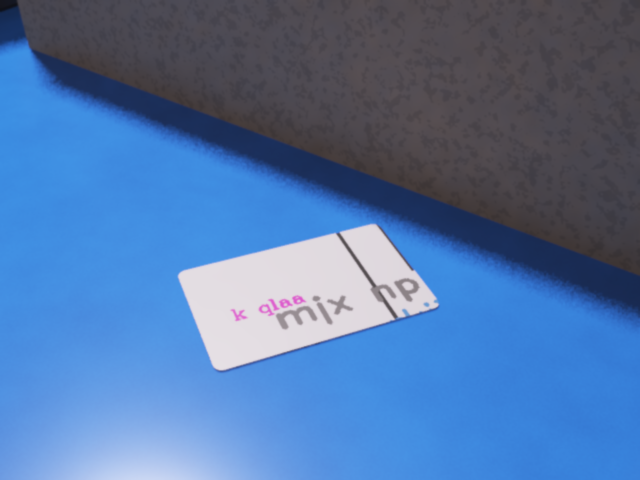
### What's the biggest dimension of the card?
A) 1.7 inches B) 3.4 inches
B

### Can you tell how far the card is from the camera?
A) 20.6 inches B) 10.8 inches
B

